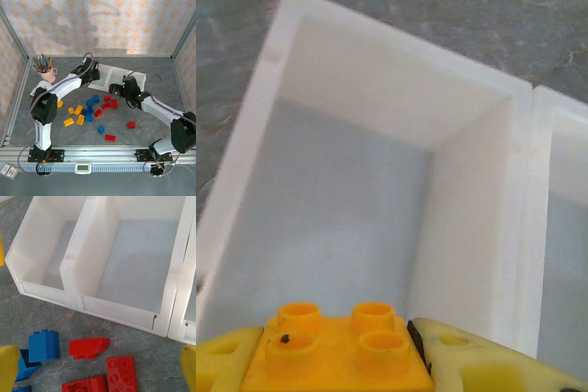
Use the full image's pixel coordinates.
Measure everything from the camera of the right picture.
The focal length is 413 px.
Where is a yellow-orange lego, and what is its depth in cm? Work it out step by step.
Location: (336, 364)
Endpoints: (246, 372), (427, 372)
Size in pixels = 427 − 246 = 181 px
True size ≈ 3.0 cm
Depth = focal length × true size / size in pixels = 413 × 3.0 / 181 = 6.8 cm
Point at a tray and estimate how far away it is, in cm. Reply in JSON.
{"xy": [282, 40], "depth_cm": 16.1}
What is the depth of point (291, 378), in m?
0.067
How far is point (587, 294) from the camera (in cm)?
25.8
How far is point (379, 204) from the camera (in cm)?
23.6
